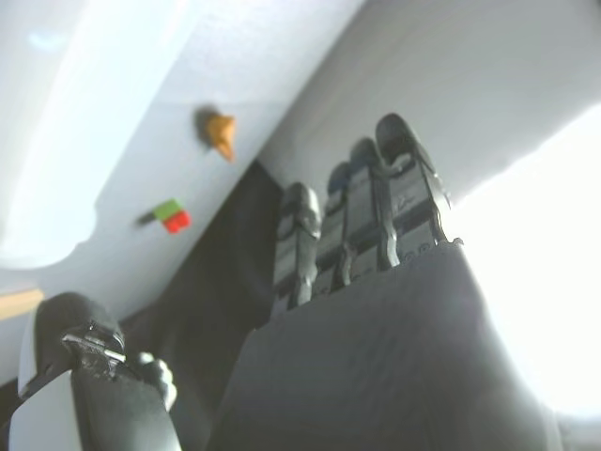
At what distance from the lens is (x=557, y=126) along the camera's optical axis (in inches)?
15.51

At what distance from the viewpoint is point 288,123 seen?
1.740 ft

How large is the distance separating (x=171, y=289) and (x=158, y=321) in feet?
0.239

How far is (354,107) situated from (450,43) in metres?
0.151

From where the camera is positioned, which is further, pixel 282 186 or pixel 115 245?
pixel 282 186

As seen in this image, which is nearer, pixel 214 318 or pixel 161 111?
pixel 161 111

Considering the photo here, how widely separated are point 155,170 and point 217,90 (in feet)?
0.349

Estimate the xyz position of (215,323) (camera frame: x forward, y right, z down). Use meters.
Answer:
(0.692, -0.233, 0.204)

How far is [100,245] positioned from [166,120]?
194mm

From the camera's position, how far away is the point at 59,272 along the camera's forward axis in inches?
13.58

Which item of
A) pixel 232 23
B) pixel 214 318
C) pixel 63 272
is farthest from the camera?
pixel 214 318

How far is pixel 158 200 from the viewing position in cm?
37.1

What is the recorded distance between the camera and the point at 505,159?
0.438 metres

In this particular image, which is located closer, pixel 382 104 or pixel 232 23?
pixel 232 23

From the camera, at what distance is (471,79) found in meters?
0.404

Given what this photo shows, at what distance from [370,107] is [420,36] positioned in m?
0.111

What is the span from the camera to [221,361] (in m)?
0.686

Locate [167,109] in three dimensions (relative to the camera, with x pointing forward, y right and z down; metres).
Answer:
(0.257, -0.127, -0.105)

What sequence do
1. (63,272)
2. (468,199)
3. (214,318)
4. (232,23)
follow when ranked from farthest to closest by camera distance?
1. (214,318)
2. (468,199)
3. (63,272)
4. (232,23)

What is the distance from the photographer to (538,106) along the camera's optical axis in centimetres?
39.2

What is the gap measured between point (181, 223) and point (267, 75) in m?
0.213

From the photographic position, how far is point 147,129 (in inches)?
10.24

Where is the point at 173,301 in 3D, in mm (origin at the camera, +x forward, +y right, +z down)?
(685, -325, 151)
